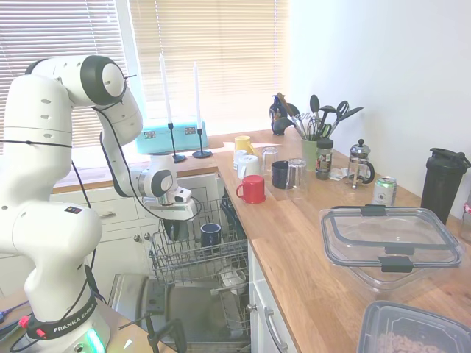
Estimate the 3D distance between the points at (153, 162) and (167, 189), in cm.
10.1
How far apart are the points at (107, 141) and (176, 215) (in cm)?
38.0
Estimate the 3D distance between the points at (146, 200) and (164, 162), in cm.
19.4
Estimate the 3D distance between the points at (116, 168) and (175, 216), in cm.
28.9
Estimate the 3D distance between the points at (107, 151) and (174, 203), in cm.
29.7
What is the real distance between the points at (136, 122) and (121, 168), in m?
0.21
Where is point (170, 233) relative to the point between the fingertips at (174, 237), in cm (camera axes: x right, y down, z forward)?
-1.1, -1.8, -1.6
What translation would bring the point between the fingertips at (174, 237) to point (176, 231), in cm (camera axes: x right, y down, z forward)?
1.3, -2.7, -2.0
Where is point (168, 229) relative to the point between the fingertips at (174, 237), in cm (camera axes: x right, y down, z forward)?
-1.8, -3.6, -2.2
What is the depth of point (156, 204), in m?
1.07
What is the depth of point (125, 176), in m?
0.92
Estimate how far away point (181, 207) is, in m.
1.05
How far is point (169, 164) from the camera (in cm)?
99.8
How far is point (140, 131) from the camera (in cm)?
79.0
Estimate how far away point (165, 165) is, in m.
0.98
